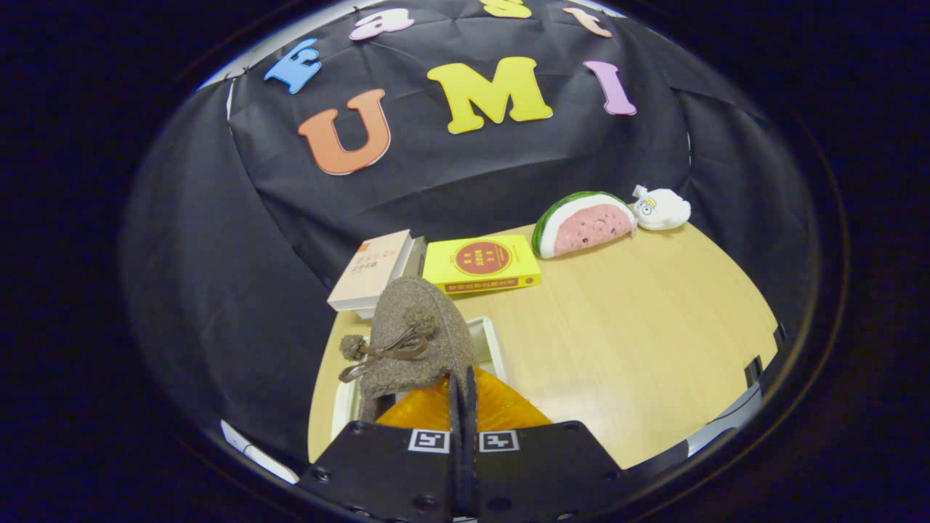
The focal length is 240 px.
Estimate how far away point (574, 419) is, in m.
0.27
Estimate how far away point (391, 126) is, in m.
0.59
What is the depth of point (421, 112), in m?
0.57
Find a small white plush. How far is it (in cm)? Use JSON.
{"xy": [660, 208], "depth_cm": 50.4}
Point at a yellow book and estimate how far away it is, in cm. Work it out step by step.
Position in the image: (489, 262)
Opposite edges: (423, 269), (535, 259)
Size in the image = √((535 - 423)² + (269 - 259)²) = 112 px
Physical size ≈ 26.4 cm
Depth = focal length · physical size / size in the image = 240 · 26.4 / 112 = 56.6 cm
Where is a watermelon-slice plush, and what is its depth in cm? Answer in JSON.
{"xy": [589, 219], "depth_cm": 52.5}
